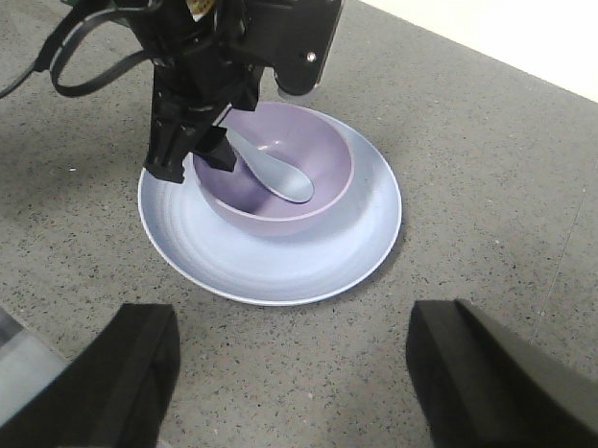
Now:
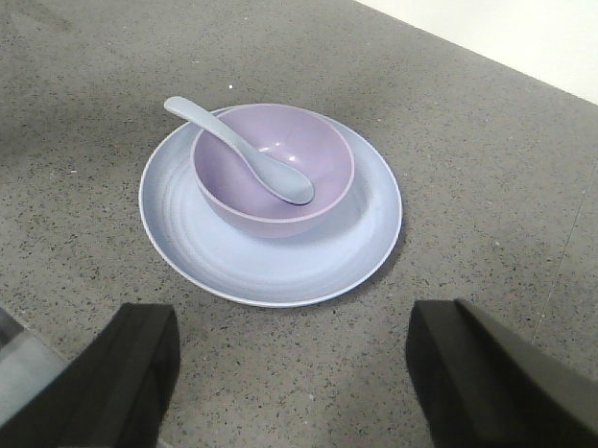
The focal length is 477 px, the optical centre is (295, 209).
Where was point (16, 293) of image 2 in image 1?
[15, 291]
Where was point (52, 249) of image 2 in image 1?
[51, 248]
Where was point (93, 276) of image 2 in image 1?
[92, 275]
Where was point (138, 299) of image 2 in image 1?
[137, 298]
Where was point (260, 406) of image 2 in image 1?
[259, 405]
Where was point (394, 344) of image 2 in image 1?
[393, 343]
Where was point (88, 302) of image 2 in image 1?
[87, 301]
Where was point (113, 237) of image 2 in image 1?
[112, 235]
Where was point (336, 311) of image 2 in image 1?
[335, 309]
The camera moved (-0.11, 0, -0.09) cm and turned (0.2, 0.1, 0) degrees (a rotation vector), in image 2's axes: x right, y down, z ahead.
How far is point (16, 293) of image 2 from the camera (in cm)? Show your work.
In image 1: (15, 291)
Lens distortion: small
With the camera's turn undone = (15, 291) rotated by (-0.2, -0.1, 0) degrees = (14, 293)
Shift in x = 14 − 16 = -2 px, too small to triangulate
Depth by eye ≈ 35.6 cm
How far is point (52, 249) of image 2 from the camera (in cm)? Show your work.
In image 1: (51, 248)
Lens distortion: small
With the camera's turn undone = (51, 248) rotated by (-0.2, -0.1, 0) degrees = (50, 250)
Shift in x = 50 − 52 = -2 px, too small to triangulate
Depth by eye ≈ 38.3 cm
